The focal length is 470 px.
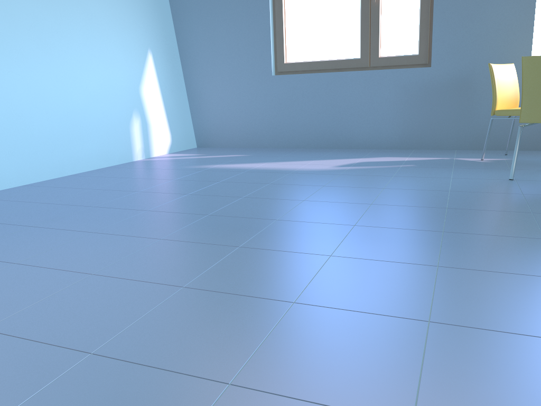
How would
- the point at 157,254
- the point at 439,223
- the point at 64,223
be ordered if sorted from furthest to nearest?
the point at 64,223, the point at 439,223, the point at 157,254

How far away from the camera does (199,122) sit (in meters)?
5.01

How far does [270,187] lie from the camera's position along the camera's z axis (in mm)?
2834

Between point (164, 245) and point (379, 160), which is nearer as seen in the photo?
point (164, 245)

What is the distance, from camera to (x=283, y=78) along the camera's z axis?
4.55 metres

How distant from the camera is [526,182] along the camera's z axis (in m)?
2.70

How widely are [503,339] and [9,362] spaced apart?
1112mm

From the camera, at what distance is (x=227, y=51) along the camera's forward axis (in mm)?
4703

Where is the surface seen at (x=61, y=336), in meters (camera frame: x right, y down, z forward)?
(-0.51, 0.33, 1.15)

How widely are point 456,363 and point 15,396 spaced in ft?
2.94

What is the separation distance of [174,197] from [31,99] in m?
1.43

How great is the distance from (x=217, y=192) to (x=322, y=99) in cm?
209

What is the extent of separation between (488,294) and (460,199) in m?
1.15

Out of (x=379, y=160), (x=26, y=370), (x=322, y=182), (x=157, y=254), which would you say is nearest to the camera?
(x=26, y=370)

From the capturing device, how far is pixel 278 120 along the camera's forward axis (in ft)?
15.3

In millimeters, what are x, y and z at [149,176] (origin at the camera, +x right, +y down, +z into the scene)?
(-874, -193, 3392)

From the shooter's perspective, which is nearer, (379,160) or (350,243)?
(350,243)

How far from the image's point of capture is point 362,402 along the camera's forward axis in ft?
2.85

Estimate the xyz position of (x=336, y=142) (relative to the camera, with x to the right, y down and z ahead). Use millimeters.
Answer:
(632, -581, 4501)

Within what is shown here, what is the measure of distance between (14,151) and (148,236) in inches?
70.2

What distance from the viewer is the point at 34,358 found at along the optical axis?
106 centimetres

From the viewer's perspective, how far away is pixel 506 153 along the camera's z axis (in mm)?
3711

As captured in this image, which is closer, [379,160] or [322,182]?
[322,182]
